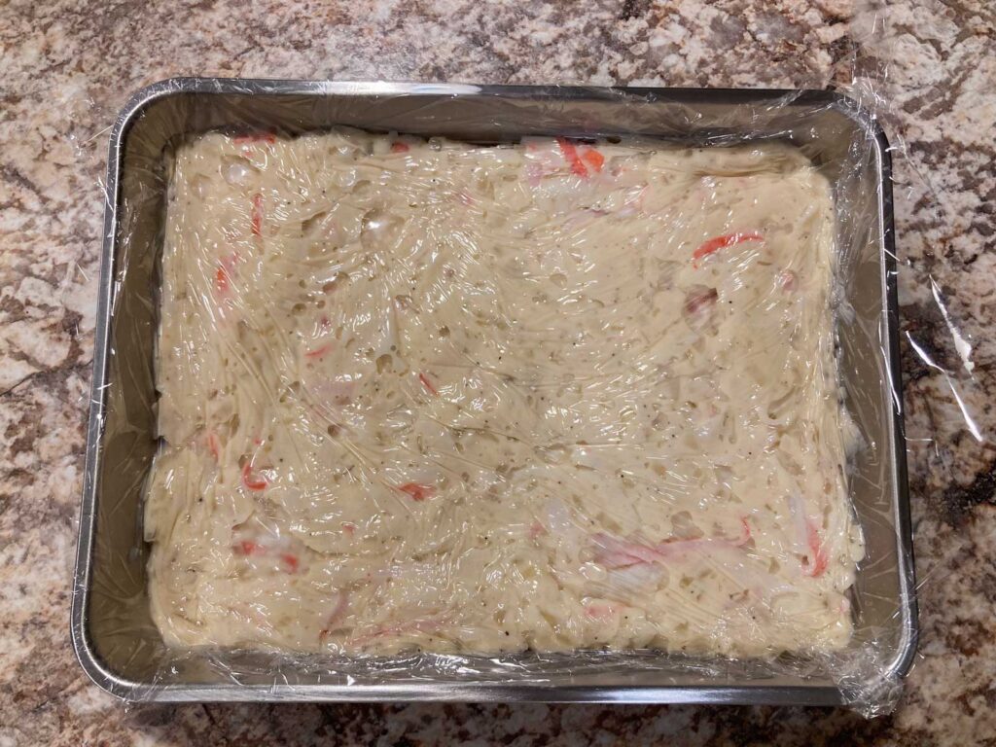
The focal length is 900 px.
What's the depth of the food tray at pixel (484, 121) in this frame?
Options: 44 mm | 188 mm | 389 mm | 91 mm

389 mm

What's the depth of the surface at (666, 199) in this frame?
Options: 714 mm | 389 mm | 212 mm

389 mm

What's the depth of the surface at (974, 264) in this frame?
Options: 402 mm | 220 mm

402 mm

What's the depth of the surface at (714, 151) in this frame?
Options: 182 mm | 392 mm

392 mm

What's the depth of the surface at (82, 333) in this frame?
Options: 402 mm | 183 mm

402 mm

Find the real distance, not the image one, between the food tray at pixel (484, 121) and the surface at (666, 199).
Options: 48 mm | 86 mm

86 mm

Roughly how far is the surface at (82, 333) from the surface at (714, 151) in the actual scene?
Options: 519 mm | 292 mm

292 mm

